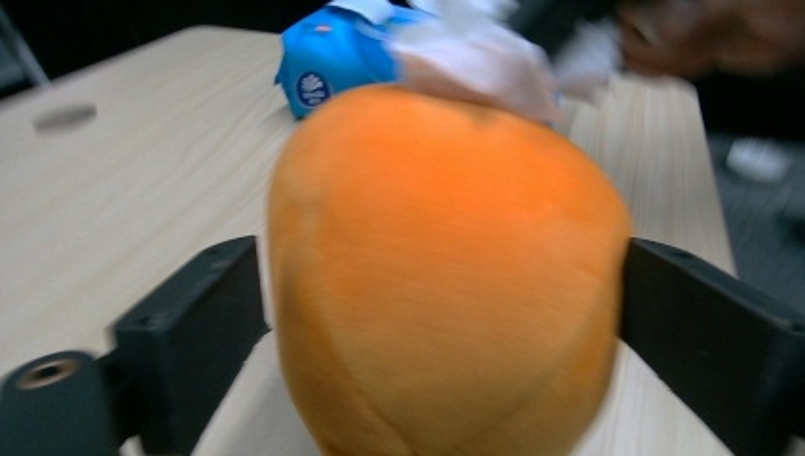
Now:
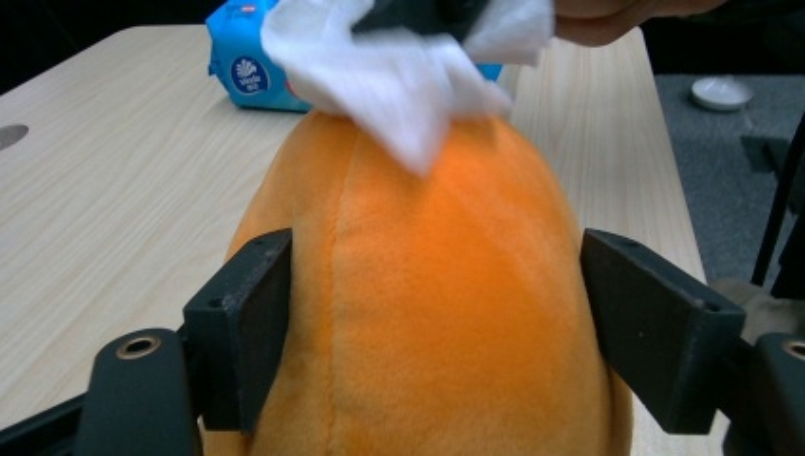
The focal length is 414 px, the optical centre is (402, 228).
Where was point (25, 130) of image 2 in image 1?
[93, 109]
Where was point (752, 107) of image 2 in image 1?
[785, 188]
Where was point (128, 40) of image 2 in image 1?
[196, 40]
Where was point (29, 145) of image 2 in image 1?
[96, 126]
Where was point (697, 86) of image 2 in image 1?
[732, 157]
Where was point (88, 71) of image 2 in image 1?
[157, 63]
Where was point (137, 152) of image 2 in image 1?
[196, 147]
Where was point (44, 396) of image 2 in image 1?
hidden
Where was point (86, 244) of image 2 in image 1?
[140, 227]
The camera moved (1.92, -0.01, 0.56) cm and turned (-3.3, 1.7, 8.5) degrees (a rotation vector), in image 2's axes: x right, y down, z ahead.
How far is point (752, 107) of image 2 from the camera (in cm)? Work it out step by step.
Match in image 1: (785, 188)
Lens distortion: small
With the camera's turn undone = (785, 188) rotated by (3.3, -1.7, -8.5) degrees = (755, 111)
Parallax in y = 111 - 107 = 4 px, too small to triangulate
Estimated depth ≈ 128.6 cm
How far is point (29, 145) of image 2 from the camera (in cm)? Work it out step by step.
Match in image 1: (96, 126)
Lens distortion: small
With the camera's turn undone = (96, 126) rotated by (3.3, -1.7, -8.5) degrees = (58, 147)
Parallax in x = 58 - 29 = 29 px
Pixels from centre = 58 - 402 = -344 px
Depth = (focal length · move right - pixels from centre · move ahead) / parallax = (414 · 1.92 - (-344) · 0.56) / 29 = (794.88 - (-192.64)) / 29 = 987.52 / 29 = 34.1 cm
